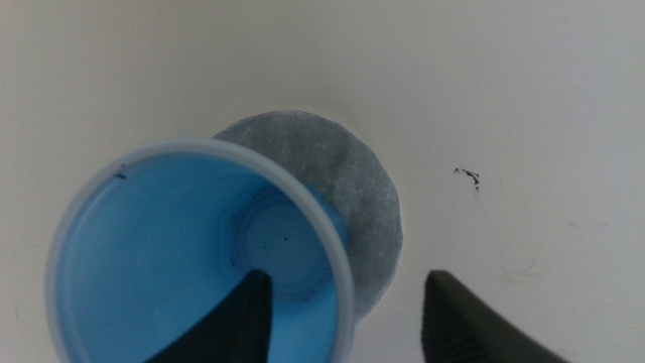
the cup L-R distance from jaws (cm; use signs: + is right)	-5.3
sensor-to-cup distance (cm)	16.5
